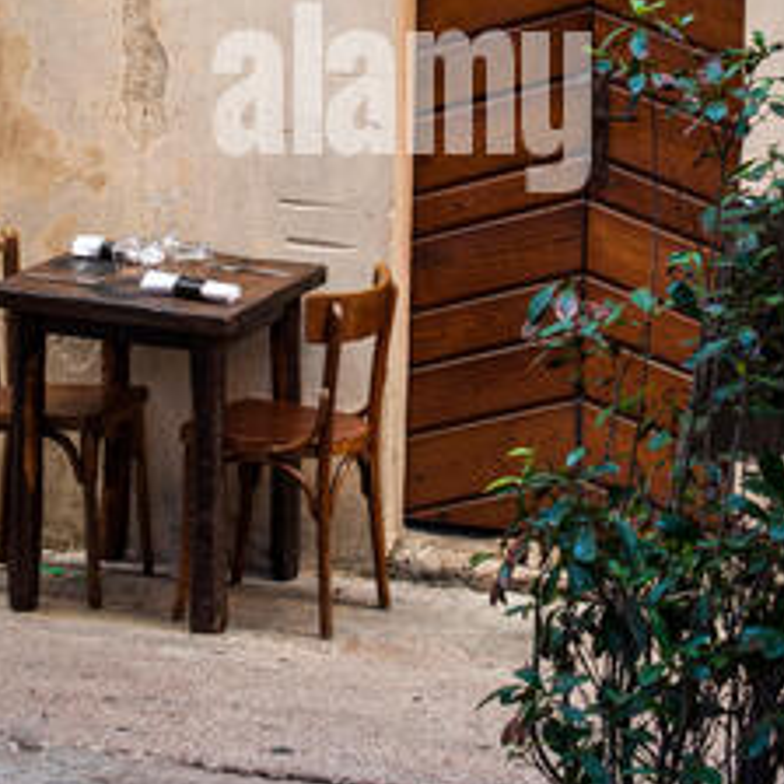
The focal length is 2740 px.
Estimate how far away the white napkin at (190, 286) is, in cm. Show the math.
Edges: (140, 278), (242, 295)
True span ≈ 30.6 cm
Apparent span = √((242 - 140)² + (295 - 278)²) = 103 px
Distance = focal length · true span / apparent span = 2740 · 30.6 / 103 = 814.0 cm
